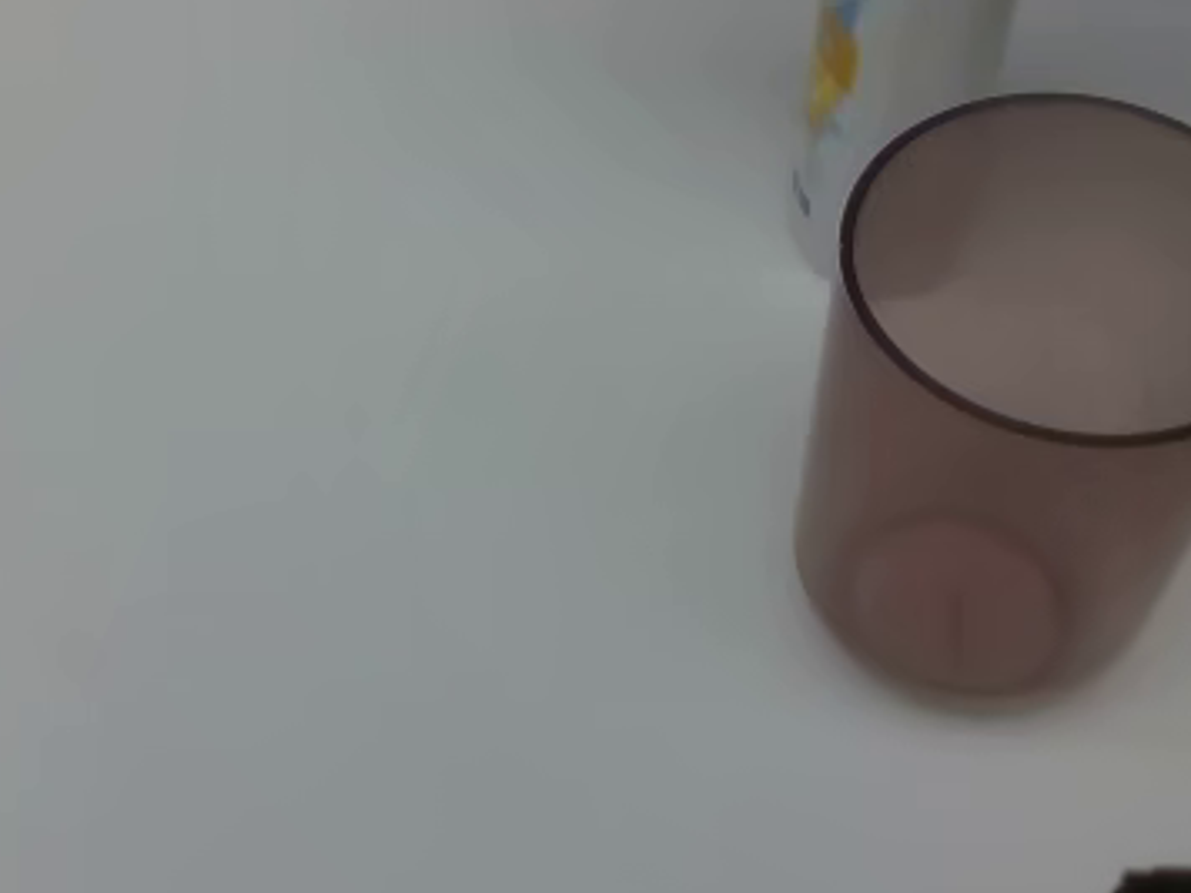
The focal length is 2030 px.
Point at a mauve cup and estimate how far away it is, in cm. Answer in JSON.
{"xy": [1068, 326], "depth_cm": 34.8}
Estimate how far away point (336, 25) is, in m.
0.470
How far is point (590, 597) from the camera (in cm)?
37.8
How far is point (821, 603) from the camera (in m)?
0.362
